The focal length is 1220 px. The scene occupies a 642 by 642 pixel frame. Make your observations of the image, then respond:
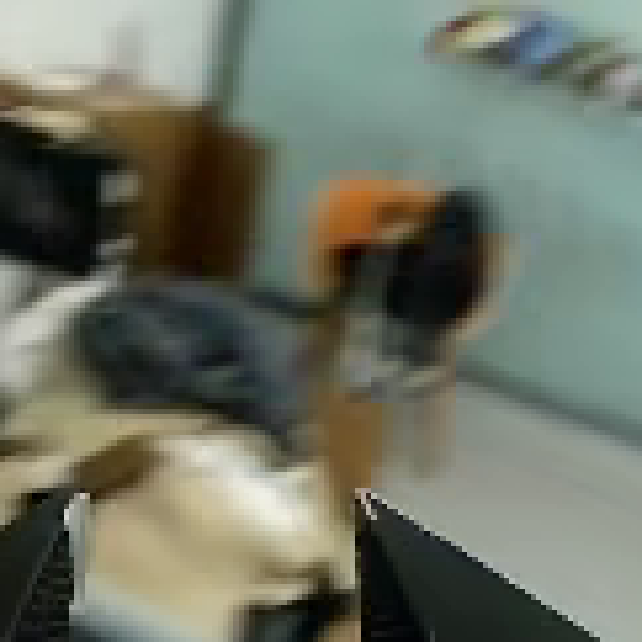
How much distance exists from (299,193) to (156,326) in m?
2.20

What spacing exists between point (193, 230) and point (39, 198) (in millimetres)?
1617

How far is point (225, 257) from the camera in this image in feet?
12.35

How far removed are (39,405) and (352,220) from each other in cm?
187.5

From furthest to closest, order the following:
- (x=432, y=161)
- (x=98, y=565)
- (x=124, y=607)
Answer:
(x=432, y=161)
(x=98, y=565)
(x=124, y=607)

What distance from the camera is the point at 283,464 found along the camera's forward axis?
1.89m

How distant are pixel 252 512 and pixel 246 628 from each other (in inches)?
6.64

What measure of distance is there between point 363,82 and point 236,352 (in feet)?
7.04

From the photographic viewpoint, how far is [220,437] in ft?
5.97

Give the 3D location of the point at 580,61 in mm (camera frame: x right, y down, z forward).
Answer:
(758, -762, 3716)

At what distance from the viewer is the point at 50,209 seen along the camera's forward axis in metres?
2.17

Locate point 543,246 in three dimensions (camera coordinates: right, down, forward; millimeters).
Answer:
(688, -229, 3886)

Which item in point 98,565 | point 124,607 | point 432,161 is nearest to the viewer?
point 124,607

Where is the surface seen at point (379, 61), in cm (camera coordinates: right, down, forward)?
(17.7, -80.4, 385.1)

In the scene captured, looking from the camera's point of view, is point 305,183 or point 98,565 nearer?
point 98,565

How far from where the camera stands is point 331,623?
1.83 meters

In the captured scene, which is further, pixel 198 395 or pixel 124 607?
pixel 198 395

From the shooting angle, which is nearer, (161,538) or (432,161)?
(161,538)

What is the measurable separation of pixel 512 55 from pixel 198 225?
1.07 meters

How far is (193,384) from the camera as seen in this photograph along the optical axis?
1834 mm

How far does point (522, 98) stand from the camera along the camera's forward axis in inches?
149.10

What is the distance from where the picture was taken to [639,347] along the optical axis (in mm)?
3891

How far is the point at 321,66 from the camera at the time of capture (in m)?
3.89
